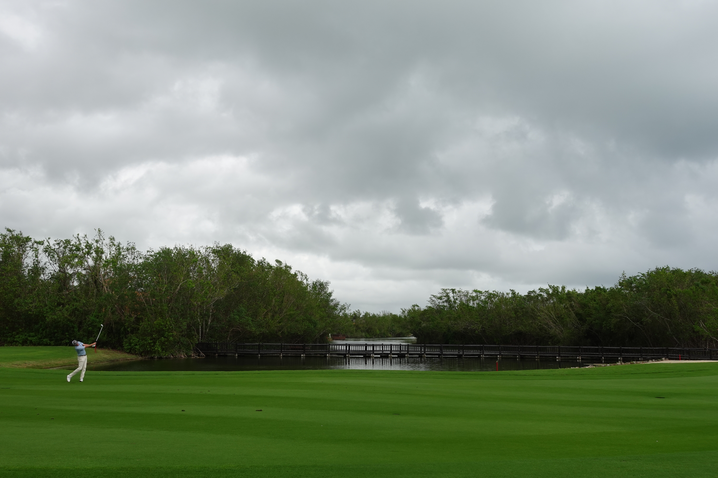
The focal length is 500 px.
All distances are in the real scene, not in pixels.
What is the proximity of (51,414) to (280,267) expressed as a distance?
2492 inches

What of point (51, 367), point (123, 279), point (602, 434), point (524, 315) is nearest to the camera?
point (602, 434)

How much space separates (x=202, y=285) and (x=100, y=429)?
4836cm

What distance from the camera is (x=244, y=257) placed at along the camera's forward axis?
77688 mm

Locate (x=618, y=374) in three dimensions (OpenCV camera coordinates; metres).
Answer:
(13.17, 6.88, 25.44)

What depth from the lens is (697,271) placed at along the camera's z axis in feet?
185

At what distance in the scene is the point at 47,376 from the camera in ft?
74.1

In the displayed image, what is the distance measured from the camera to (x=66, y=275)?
56031 millimetres

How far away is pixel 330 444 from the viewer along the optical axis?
8133 millimetres

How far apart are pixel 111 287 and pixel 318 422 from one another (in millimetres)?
50457

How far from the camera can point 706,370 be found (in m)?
26.1

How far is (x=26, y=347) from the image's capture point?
1774 inches

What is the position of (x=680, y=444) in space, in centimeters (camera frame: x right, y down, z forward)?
(522, 335, 816)

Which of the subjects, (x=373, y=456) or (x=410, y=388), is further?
(x=410, y=388)

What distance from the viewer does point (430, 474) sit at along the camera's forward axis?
6.45m

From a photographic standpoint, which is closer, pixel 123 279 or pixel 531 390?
pixel 531 390

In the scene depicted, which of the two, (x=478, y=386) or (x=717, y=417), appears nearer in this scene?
(x=717, y=417)

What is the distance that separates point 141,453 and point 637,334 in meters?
64.7

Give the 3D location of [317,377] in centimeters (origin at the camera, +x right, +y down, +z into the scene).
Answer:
(-186, 621, 2252)

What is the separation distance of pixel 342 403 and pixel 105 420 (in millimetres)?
5552

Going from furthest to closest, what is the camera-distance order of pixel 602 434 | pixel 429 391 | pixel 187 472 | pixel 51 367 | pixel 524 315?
pixel 524 315
pixel 51 367
pixel 429 391
pixel 602 434
pixel 187 472

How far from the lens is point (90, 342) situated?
51.6 m

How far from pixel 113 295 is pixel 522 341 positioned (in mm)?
57971
